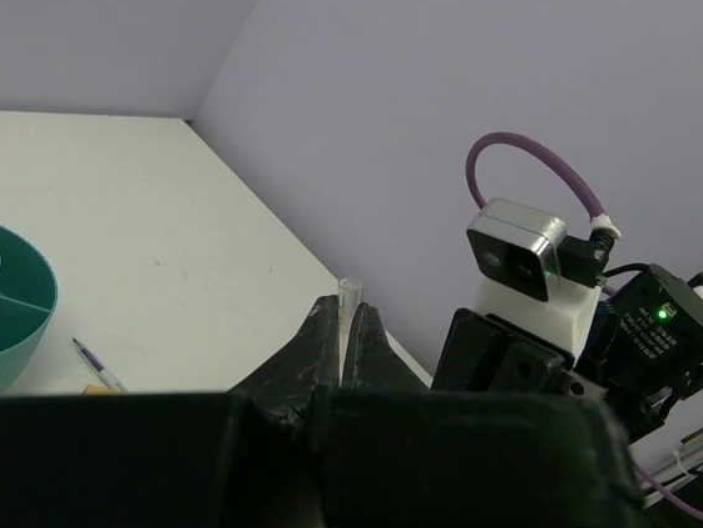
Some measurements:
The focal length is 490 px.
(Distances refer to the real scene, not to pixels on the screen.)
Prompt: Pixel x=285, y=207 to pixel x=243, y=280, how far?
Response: Around 25.3 centimeters, point to point.

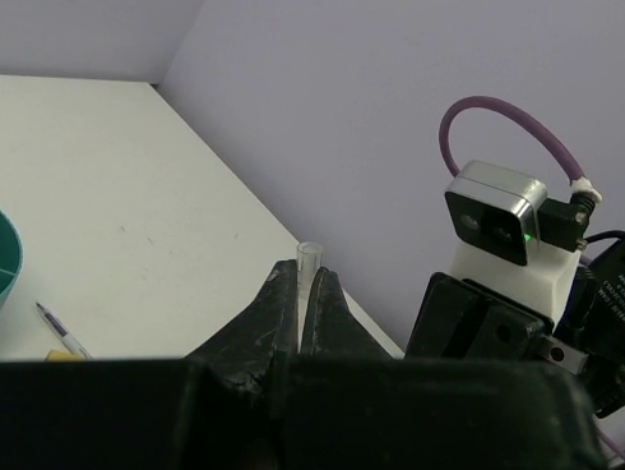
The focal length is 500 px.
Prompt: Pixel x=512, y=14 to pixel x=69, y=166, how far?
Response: Around 62.6 centimeters, point to point.

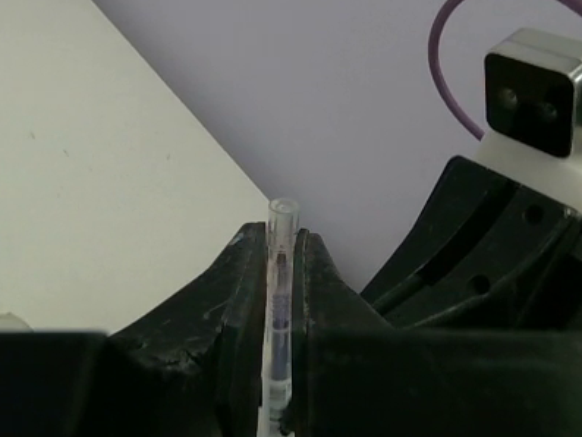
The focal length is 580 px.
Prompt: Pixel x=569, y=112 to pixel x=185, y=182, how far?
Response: Around 55.9 centimeters, point to point.

